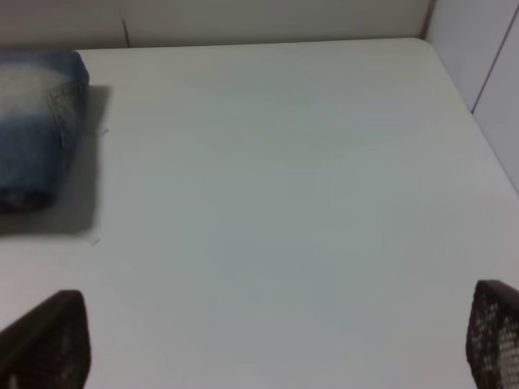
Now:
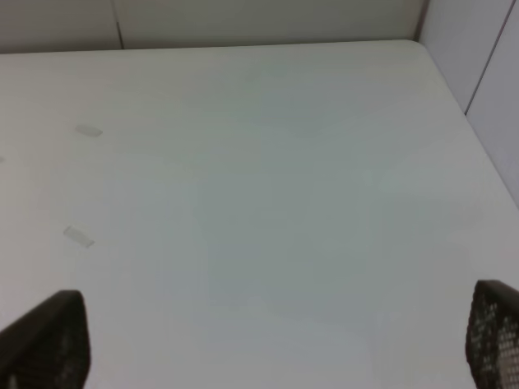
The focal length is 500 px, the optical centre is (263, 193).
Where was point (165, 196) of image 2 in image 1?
[170, 195]
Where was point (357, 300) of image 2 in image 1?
[361, 300]
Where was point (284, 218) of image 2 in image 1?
[288, 217]
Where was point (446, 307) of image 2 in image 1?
[451, 307]
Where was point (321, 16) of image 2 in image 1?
[327, 14]
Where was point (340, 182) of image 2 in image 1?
[345, 181]
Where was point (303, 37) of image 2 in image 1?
[309, 35]
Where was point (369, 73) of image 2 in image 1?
[375, 72]
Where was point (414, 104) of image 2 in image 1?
[420, 103]
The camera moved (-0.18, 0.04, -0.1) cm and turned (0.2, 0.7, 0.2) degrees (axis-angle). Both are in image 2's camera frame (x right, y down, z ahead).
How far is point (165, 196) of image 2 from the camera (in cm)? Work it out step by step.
In image 1: (170, 195)
Lens distortion: small
With the camera's turn undone = (170, 195) rotated by (-0.2, -0.7, -0.2) degrees = (164, 197)
Disparity in x = 164 - 165 = -1 px, too small to triangulate
Depth by eye ≈ 48.3 cm
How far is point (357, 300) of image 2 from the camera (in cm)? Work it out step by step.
In image 1: (361, 300)
Lens distortion: small
With the camera's turn undone = (361, 300) rotated by (-0.2, -0.7, -0.2) degrees = (355, 301)
Disparity in x = 355 - 357 = -2 px, too small to triangulate
Depth by eye ≈ 41.3 cm
